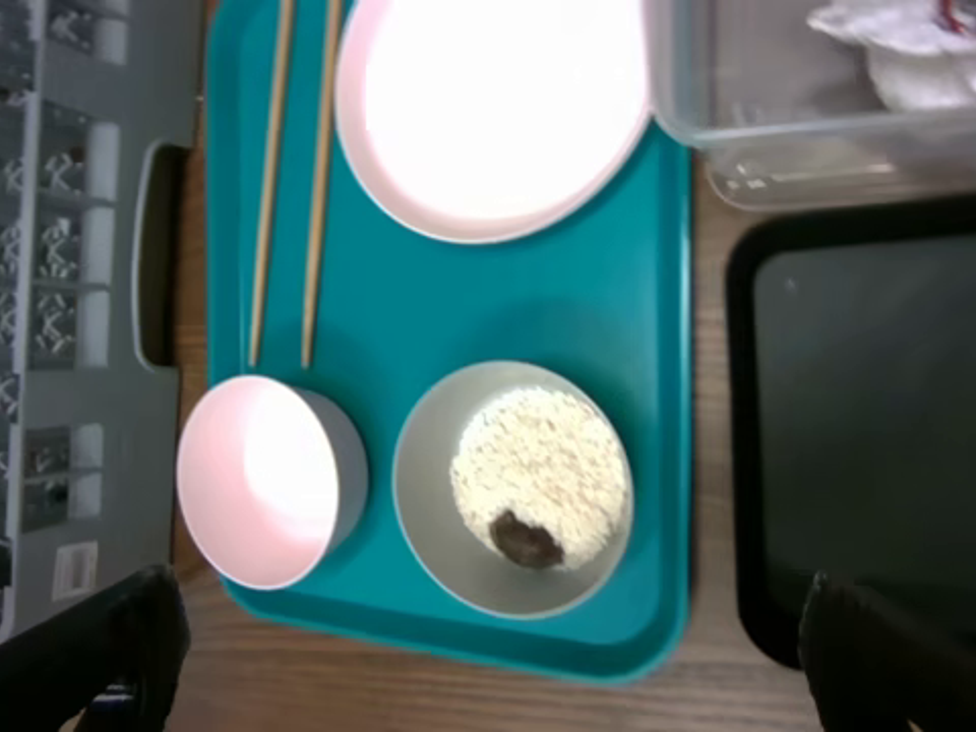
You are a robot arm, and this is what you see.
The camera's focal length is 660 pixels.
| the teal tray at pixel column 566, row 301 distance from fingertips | 25.9cm |
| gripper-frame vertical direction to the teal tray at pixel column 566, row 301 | down |
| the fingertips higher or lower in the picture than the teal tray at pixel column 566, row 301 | lower |
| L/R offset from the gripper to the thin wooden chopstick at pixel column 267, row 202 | left 14.4cm |
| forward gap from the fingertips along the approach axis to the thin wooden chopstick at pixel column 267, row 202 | 35.0cm |
